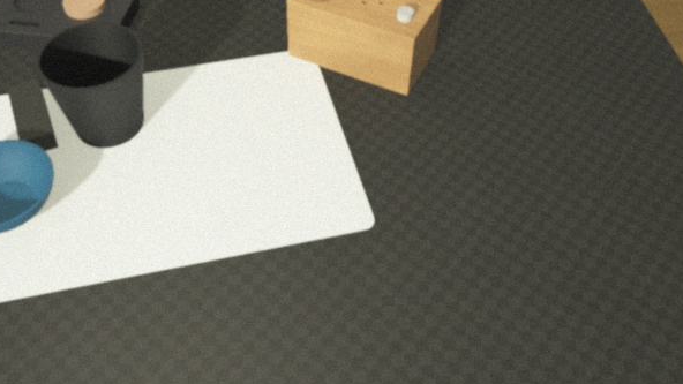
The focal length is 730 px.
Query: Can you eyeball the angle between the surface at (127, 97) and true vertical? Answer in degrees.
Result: 9°
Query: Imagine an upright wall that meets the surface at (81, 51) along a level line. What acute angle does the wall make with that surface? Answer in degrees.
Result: 9°
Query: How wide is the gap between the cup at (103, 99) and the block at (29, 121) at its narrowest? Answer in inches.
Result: 0.6 inches
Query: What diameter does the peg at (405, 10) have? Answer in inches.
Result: 0.6 inches
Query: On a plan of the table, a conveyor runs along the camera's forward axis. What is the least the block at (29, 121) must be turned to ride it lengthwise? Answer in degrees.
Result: 27°
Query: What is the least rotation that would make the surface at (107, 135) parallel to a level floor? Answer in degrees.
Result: 81°
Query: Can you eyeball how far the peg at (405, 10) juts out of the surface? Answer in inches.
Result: 0.3 inches
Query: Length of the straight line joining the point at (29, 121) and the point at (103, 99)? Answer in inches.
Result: 3.7 inches
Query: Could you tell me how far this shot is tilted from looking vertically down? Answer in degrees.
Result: 39°
